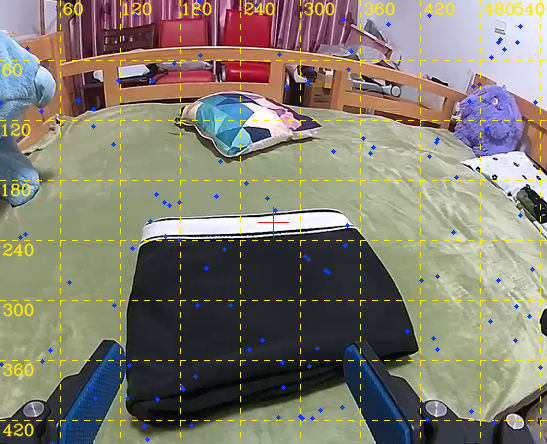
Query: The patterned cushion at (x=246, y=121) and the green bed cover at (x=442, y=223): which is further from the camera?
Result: patterned cushion
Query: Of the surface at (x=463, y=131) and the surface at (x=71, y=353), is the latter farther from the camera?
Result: No
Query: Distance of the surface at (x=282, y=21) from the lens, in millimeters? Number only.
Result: 2160
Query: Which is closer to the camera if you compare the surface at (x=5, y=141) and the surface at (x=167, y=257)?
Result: surface at (x=167, y=257)
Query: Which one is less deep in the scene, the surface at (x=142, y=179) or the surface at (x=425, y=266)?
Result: surface at (x=425, y=266)
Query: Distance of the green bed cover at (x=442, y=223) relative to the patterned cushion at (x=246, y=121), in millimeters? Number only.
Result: 558
